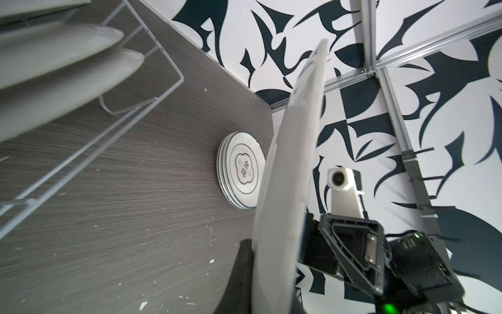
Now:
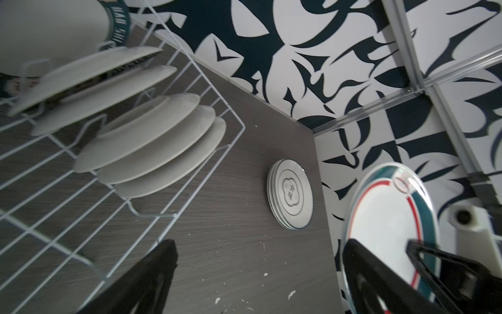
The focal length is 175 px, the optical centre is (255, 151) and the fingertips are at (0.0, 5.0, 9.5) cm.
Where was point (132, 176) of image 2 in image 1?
out of view
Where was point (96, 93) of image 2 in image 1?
out of view
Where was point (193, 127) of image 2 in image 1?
[64, 40]
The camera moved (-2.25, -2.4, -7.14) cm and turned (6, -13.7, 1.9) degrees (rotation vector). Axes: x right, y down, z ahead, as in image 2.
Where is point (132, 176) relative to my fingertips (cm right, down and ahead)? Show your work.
Same point in image 1: out of view, so can't triangulate
Estimated depth ≈ 18.4 cm
Right of the camera = (x - centre x) × depth / focal length = (132 - 255) × 18.4 / 175 = -12.9 cm
Down from the camera = (y - centre y) × depth / focal length = (176 - 151) × 18.4 / 175 = 2.6 cm
Offset = (right, down, depth) - fingertips = (-12.9, 2.6, 18.4) - (0.0, 5.0, 9.5) = (-12.9, -2.4, 8.9) cm
If I closed now, would that point be between the fingertips? no
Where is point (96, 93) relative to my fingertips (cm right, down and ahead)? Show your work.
Same point in image 1: out of view, so can't triangulate
Estimated depth ≈ 17.9 cm
Right of the camera ≈ -16.4 cm
Down from the camera ≈ -5.5 cm
Offset = (right, down, depth) - fingertips = (-16.4, -5.5, 17.9) - (0.0, 5.0, 9.5) = (-16.4, -10.5, 8.4) cm
If I closed now, would that point be between the fingertips? no
